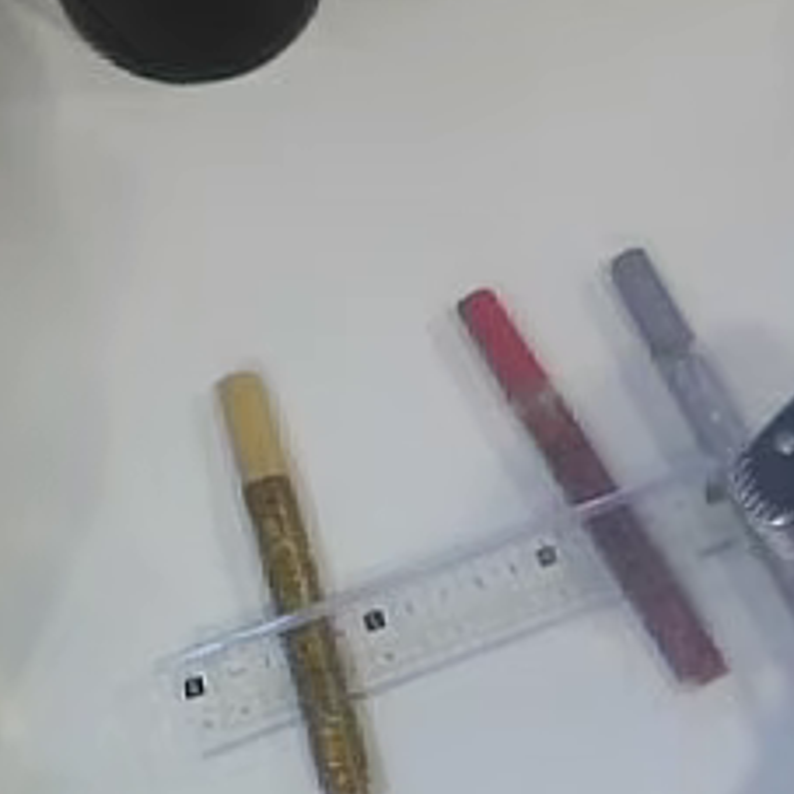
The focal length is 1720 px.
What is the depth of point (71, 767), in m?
0.461
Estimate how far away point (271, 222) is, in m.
0.501
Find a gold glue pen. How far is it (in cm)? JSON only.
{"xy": [271, 498], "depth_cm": 47.2}
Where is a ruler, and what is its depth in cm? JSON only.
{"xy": [449, 610], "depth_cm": 47.4}
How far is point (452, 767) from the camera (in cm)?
46.6
